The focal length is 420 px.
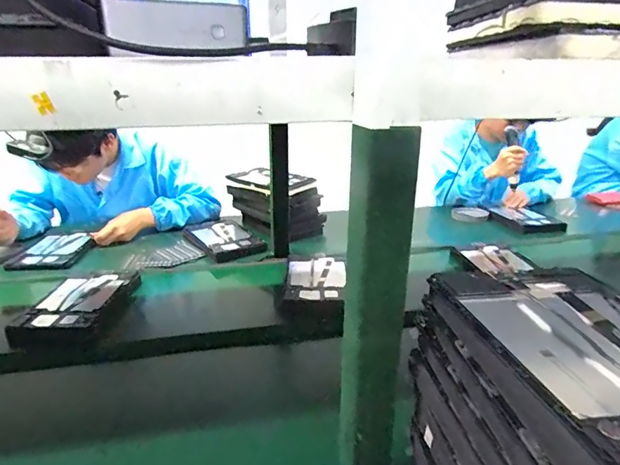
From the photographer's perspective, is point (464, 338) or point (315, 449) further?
point (315, 449)

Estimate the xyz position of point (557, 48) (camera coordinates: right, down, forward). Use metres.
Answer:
(0.229, -0.170, 0.389)

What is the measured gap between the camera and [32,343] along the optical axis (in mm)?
795

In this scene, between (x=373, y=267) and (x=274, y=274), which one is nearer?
(x=373, y=267)

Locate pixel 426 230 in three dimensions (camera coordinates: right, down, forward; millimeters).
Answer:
(470, -7, 1701)

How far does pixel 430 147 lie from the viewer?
1735 mm

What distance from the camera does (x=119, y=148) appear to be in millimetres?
1329

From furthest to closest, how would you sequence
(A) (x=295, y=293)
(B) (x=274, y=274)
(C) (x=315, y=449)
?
(B) (x=274, y=274)
(A) (x=295, y=293)
(C) (x=315, y=449)

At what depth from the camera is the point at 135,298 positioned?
95.9 centimetres

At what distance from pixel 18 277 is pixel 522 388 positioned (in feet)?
4.067

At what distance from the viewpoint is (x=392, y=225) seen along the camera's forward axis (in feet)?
1.125

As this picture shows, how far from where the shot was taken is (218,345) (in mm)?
791

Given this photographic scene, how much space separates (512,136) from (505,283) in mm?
1294

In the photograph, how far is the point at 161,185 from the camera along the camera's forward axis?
4.704ft

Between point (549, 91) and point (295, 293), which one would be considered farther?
point (295, 293)

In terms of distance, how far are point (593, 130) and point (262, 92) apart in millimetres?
2641

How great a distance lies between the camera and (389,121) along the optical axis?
0.308 m

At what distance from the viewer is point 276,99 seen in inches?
12.85

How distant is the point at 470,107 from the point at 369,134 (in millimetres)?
113

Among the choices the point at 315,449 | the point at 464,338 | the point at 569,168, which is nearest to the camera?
the point at 464,338

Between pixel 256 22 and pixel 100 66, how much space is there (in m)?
0.754

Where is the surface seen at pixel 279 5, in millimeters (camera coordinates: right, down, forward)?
(-70, -524, 957)

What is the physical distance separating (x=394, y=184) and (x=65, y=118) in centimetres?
25.1
